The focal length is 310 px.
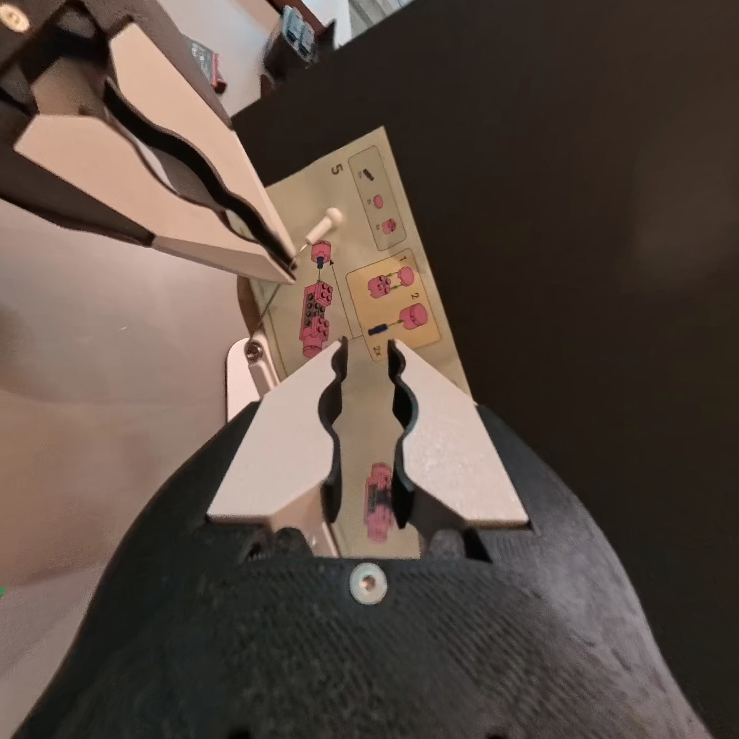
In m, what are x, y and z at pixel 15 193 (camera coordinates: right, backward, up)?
(-0.111, -0.098, 0.055)

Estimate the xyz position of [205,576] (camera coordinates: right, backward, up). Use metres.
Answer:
(-0.029, -0.054, -0.036)

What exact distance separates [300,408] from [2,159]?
0.392ft

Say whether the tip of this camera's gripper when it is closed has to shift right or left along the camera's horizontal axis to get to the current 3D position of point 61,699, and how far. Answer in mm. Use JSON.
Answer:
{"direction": "left", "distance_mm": 41}

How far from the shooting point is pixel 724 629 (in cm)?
15.4

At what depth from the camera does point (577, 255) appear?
0.148 metres

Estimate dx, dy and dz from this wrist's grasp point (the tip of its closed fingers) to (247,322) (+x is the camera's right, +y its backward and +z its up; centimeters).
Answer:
(-8.0, -5.0, 1.6)

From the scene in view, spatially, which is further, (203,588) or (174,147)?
(174,147)

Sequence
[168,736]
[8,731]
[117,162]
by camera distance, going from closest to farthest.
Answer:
[168,736]
[117,162]
[8,731]

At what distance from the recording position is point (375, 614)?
4.7 centimetres

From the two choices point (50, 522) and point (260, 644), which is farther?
point (50, 522)

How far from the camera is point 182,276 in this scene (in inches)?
11.88

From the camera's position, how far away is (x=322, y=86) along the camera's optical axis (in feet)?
0.562

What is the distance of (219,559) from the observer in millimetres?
56

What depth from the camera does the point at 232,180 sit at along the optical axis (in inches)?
5.41

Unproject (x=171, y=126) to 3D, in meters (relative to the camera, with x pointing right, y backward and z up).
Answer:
(-0.077, -0.121, 0.095)

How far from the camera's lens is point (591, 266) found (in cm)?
14.7

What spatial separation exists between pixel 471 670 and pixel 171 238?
156 mm

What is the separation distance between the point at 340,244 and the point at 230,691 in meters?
0.178

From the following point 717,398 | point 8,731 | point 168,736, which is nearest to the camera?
point 168,736

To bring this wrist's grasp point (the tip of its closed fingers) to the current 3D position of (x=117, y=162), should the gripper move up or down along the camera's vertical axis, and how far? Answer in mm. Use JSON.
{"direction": "up", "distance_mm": 60}

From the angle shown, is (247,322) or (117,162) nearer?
(117,162)

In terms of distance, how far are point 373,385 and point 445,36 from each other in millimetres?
178

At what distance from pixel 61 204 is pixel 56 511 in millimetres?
213

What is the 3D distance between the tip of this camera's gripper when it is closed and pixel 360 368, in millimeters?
30

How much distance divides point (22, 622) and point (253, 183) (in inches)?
11.48

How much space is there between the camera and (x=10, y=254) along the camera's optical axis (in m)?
0.219
